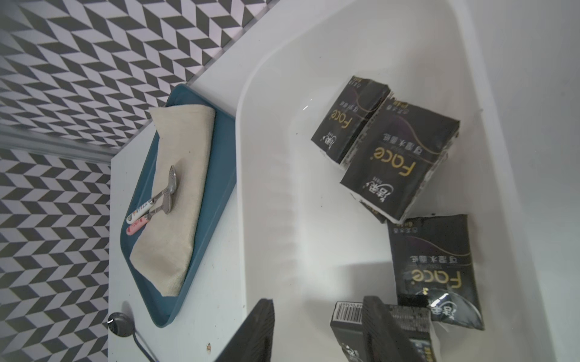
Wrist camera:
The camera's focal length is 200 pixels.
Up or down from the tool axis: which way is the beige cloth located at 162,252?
Down
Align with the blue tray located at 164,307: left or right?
Left
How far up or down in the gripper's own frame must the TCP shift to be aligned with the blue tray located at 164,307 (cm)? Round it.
Down 21 cm
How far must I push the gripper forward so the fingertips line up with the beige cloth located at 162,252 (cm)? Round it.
17 cm
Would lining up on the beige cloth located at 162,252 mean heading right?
No
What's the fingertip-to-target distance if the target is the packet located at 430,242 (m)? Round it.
0.09 m
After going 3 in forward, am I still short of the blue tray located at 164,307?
Yes
